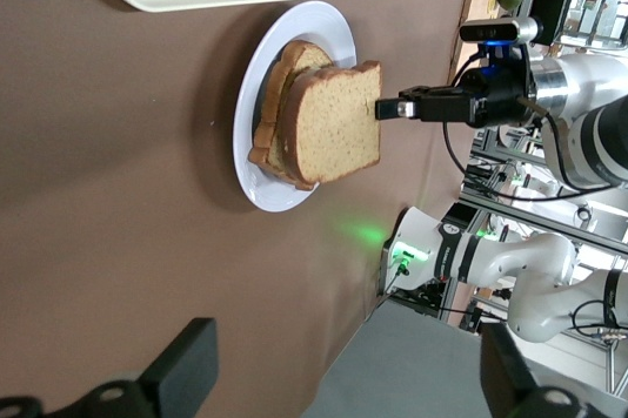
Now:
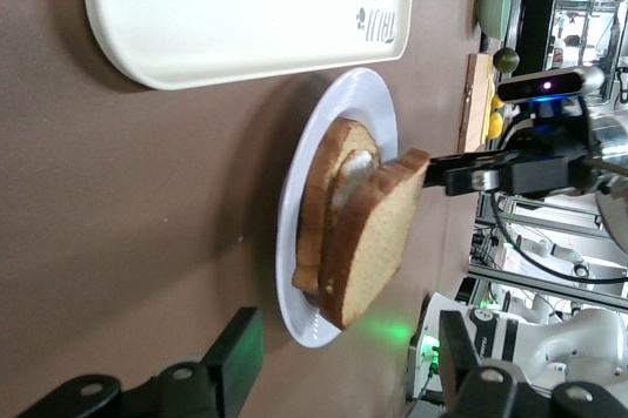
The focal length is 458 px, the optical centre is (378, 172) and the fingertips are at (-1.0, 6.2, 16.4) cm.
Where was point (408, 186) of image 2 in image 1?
[354, 82]
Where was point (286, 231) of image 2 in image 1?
[242, 117]
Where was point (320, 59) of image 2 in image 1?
out of view
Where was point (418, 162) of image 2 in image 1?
[367, 67]
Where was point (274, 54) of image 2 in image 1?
out of view
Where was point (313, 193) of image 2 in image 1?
[270, 96]
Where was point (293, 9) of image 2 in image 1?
out of view
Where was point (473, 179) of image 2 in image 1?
[398, 107]
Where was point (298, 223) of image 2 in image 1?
[254, 115]
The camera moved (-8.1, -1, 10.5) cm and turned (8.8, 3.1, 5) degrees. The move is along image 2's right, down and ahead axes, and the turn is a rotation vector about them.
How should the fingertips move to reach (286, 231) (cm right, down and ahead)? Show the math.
Match in image 1: (242, 117)
Lens distortion: small
With the camera's turn undone = (242, 117) rotated by (-8.8, -3.1, -5) degrees = (214, 200)
Shift in x = 214 − 286 = -72 px
Pixels from centre = 214 − 378 = -164 px
Depth = (focal length × move right − pixels from centre × move ahead) ÷ shift = (458 × (-8.1) − (-164) × 10.5) ÷ (-72) = (-3709.8 − (-1722)) ÷ (-72) = -1987.8 ÷ (-72) = 27.6 cm
Right of the camera = (x − centre x) × depth ÷ focal length = (286 − 378) × 27.6 ÷ 458 = -5.5 cm
Down from the camera = (y − centre y) × depth ÷ focal length = (231 − 172) × 27.6 ÷ 458 = 3.6 cm
From the fingertips = (right, down, depth) − fingertips = (-5.5, 3.6, 27.6) − (-1.0, 6.2, 16.4) = (-4.5, -2.6, 11.2) cm
Would the fingertips close on that exact spot? no
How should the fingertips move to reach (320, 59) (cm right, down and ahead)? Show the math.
Match in image 1: out of view, so can't triangulate
Estimated depth ≈ 34.1 cm
Right of the camera = (x − centre x) × depth ÷ focal length = (320 − 378) × 34.1 ÷ 458 = -4.3 cm
Down from the camera = (y − centre y) × depth ÷ focal length = (59 − 172) × 34.1 ÷ 458 = -8.4 cm
From the fingertips = (right, down, depth) − fingertips = (-4.3, -8.4, 34.1) − (-1.0, 6.2, 16.4) = (-3.3, -14.6, 17.7) cm
Would the fingertips close on that exact spot? no
